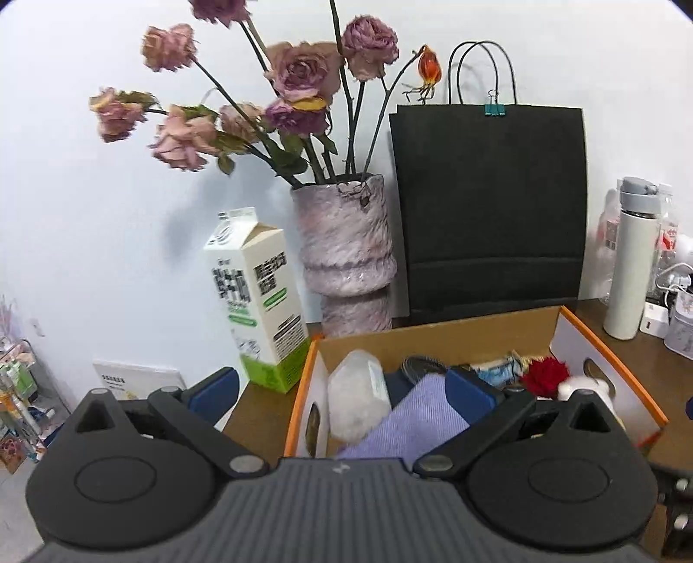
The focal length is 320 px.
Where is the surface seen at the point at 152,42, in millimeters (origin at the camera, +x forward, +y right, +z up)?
(226, -206, 267)

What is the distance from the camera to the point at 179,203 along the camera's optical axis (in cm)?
53.9

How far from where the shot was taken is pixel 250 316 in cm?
35.7

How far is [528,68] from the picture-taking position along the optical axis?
1.141 feet

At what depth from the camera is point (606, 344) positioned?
352mm

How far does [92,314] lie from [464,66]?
40.84 inches

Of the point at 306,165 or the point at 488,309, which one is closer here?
the point at 306,165

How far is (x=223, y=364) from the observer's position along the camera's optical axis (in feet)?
2.250

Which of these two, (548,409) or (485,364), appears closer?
(548,409)

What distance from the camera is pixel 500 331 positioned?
0.363 m

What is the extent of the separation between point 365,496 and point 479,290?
397mm

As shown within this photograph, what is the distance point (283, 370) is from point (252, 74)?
0.447 meters

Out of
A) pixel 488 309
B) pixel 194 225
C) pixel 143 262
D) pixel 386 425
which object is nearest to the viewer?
pixel 386 425

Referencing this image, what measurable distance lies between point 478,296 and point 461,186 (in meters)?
0.148

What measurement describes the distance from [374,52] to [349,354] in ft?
1.039

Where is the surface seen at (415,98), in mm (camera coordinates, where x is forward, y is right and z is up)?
(403, 105, 276)

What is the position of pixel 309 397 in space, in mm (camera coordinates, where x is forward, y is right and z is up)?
(304, -33, -107)

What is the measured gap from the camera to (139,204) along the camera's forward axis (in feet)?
1.808

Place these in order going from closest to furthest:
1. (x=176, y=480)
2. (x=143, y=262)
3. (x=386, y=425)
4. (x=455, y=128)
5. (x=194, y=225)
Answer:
(x=176, y=480)
(x=386, y=425)
(x=455, y=128)
(x=194, y=225)
(x=143, y=262)

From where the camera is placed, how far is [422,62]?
22.2 centimetres

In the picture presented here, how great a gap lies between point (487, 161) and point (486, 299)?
0.597ft

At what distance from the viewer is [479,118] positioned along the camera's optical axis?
0.325 meters

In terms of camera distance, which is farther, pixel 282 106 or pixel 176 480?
pixel 282 106
